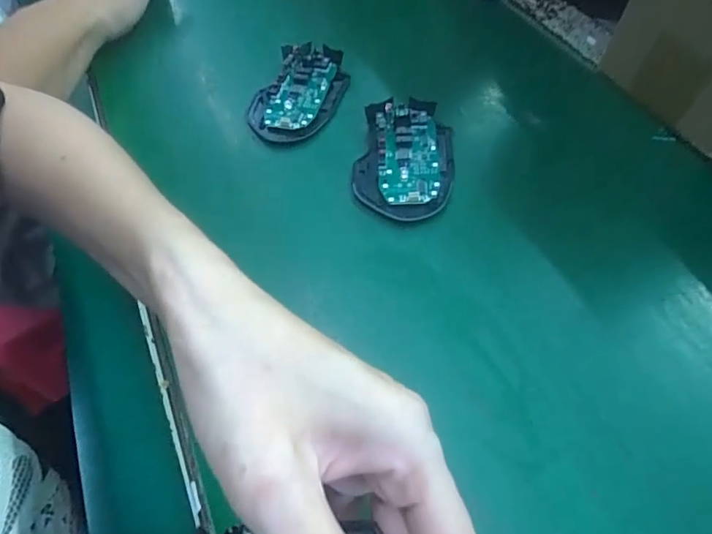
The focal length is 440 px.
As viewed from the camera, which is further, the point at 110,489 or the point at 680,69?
the point at 680,69

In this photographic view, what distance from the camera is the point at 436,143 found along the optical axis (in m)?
0.34

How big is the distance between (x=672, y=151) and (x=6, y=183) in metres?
0.44

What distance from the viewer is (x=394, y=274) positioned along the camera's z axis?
0.960ft

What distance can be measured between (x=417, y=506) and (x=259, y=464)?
0.157ft

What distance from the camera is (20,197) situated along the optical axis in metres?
0.22

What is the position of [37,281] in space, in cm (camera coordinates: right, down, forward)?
(-37.4, 1.7, 52.0)

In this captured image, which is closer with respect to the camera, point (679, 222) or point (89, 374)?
point (89, 374)

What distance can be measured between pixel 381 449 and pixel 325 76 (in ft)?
1.14

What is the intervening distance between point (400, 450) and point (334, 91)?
33.8 cm

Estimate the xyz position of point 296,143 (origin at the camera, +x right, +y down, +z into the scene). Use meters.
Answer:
(-0.049, -0.101, 0.362)

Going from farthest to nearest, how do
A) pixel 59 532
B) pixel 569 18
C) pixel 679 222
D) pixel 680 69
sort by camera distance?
pixel 569 18 > pixel 679 222 > pixel 680 69 > pixel 59 532

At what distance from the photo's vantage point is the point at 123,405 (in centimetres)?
26.1

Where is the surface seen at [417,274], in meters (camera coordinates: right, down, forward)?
(0.041, 0.005, 0.291)

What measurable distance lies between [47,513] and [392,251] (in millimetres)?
231

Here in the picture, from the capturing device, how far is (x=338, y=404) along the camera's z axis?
128mm

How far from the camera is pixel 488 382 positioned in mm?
286

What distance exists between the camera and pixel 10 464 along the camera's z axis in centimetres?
19.3

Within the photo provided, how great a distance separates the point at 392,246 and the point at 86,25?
34.5 centimetres

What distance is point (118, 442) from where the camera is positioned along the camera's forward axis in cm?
25.2

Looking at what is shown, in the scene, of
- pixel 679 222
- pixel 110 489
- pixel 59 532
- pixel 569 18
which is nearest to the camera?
pixel 59 532

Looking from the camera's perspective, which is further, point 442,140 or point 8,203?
point 442,140

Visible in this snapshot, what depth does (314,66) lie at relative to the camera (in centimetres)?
39.5
